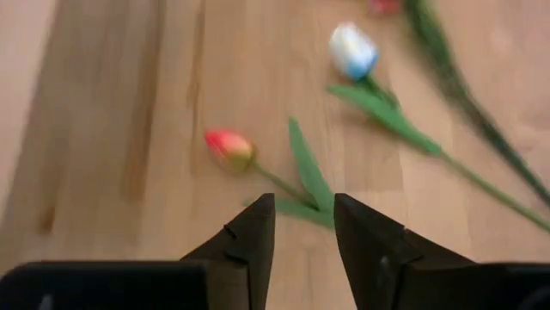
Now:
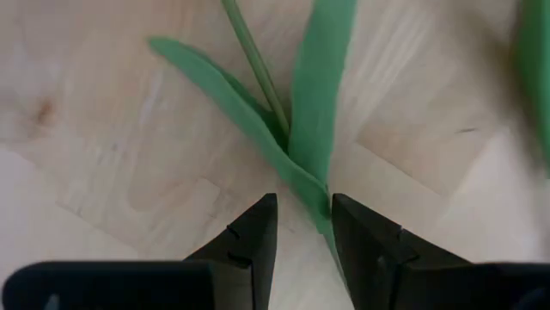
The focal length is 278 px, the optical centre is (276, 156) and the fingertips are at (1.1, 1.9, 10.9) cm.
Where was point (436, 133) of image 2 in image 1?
[375, 168]
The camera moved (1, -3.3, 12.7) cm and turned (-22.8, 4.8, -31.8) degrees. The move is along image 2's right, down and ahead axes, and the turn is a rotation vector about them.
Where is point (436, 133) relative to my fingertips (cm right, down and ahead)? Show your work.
Same point in image 1: (375, 168)
Lens distortion: small
With the camera's turn undone = (375, 168) rotated by (22.8, -4.8, 31.8) degrees = (362, 106)
Disparity in x = 362 - 436 = -74 px
Pixels from centre = 362 - 276 = 86 px
Depth = (focal length * move right - pixels from centre * move ahead) / disparity = (278 * 1 - 86 * 12.7) / (-74) = (278 - 1092.2) / (-74) = -814.2 / (-74) = 11.0 cm
Right of the camera = (x - centre x) * depth / focal length = (436 - 276) * 11.0 / 278 = 6.3 cm
Down from the camera = (y - centre y) * depth / focal length = (133 - 156) * 11.0 / 278 = -0.9 cm
Offset = (right, down, depth) - fingertips = (6.3, -0.9, 11.0) - (1.1, 1.9, 10.9) = (5.2, -2.8, 0.1) cm
Between the fingers? no
